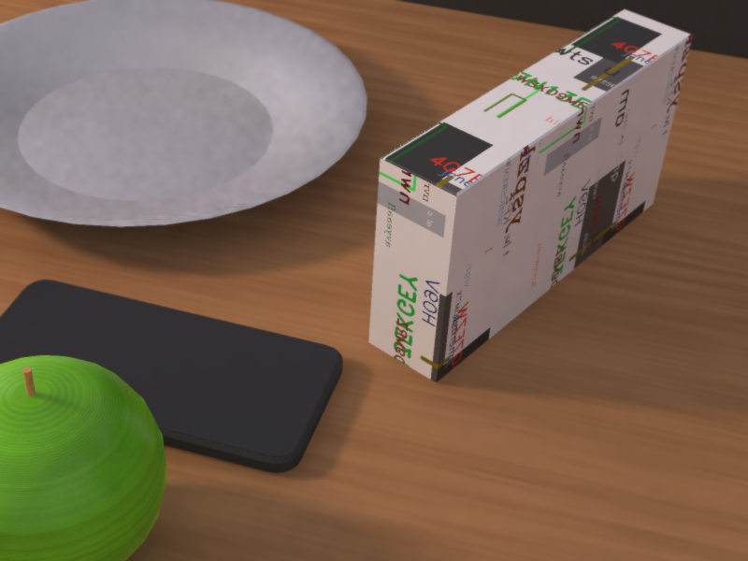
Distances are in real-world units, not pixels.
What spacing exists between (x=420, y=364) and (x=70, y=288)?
0.154m

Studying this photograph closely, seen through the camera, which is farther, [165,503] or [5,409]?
[165,503]

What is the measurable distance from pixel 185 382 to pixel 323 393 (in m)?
0.055

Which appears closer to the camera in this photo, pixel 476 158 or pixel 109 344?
pixel 476 158

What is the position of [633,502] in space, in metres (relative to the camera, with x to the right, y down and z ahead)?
(0.097, 0.083, 0.448)

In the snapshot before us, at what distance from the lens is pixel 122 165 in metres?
0.598

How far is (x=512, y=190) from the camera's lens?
0.468m

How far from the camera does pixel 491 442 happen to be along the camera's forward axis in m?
0.468

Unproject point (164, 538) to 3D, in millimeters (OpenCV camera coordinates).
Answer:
(-74, 91, 424)

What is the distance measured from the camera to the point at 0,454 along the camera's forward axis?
0.361 m

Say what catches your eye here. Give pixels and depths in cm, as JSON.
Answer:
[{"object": "plate", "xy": [166, 110], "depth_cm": 64.1}, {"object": "box", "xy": [520, 190], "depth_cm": 47.3}]

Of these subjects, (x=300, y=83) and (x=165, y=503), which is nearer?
(x=165, y=503)

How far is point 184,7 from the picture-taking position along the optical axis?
0.697 metres

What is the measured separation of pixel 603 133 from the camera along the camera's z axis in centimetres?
51.3

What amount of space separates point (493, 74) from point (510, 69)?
0.040ft

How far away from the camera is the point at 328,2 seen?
0.760m

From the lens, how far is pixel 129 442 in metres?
0.378

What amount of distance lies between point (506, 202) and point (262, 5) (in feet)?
1.116
